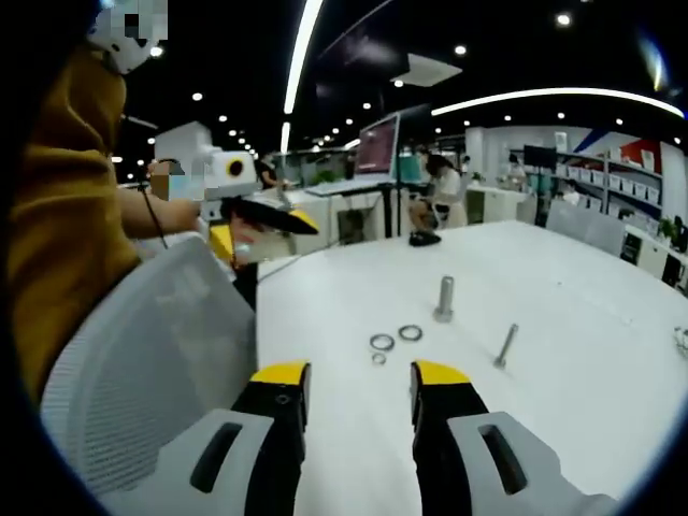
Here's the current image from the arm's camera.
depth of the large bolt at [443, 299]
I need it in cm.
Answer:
about 30.5 cm
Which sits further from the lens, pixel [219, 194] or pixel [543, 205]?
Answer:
pixel [543, 205]
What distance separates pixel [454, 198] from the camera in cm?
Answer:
about 201.7 cm
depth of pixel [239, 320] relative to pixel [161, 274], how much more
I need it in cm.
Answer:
about 13.4 cm
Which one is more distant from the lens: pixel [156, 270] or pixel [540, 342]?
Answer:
pixel [540, 342]
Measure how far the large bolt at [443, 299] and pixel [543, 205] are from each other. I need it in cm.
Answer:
about 349.2 cm
